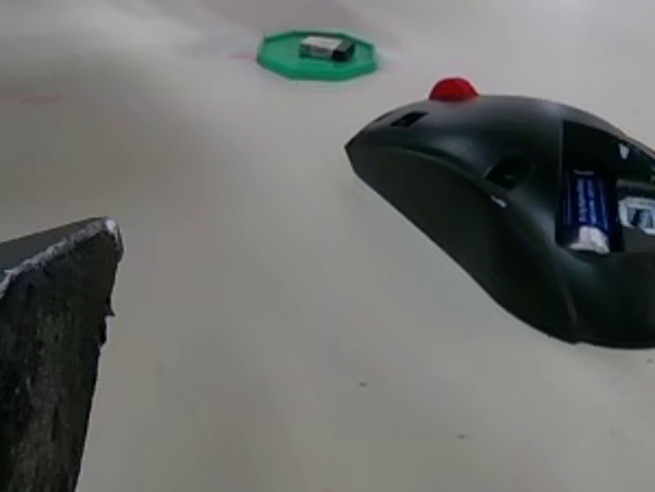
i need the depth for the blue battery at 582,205 19.6 cm
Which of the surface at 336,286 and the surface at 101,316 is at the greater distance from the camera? the surface at 336,286
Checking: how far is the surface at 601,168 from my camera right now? 20.4 cm
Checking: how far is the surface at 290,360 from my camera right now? 18.3 cm
